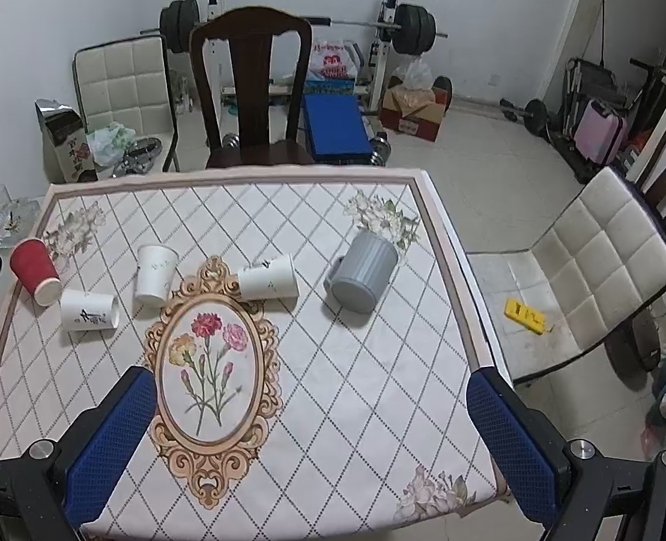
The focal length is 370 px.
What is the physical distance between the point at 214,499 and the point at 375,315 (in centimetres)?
37.8

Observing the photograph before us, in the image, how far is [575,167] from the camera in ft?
7.53

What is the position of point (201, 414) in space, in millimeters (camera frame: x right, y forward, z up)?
(-184, 473, -206)

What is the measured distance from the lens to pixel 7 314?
49.7 cm

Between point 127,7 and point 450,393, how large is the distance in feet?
7.45

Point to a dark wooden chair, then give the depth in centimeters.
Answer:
(249,83), 116.6 centimeters

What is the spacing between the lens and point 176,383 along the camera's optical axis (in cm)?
49.4

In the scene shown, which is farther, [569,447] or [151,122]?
[151,122]

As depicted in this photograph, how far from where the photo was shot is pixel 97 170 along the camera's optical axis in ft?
3.72

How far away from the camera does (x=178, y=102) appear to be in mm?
2122

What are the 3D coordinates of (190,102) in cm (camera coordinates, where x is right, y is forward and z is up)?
(-95.2, 217.5, 113.4)

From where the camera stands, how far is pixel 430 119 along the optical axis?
2120 millimetres

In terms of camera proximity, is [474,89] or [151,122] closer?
[151,122]

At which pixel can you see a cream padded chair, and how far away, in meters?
(597,269), 0.878 meters

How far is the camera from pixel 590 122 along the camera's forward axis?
2.09 metres

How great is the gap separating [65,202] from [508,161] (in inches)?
97.40

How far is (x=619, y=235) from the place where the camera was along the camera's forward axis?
2.640ft

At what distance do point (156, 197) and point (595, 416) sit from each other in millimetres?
1785

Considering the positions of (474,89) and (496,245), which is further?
(474,89)
